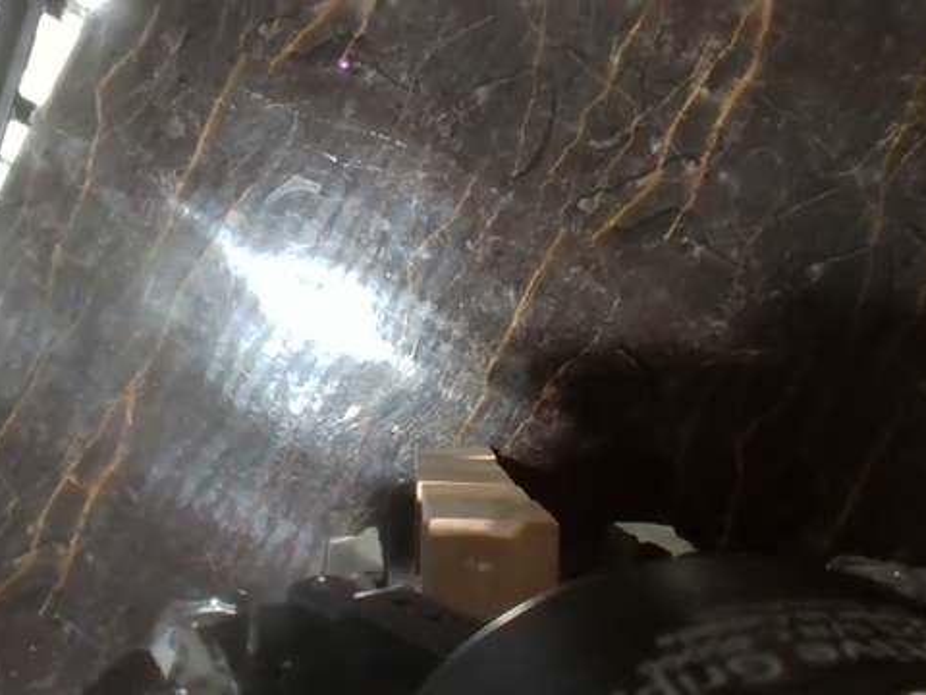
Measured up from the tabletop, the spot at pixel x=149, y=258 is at 0.0 cm.
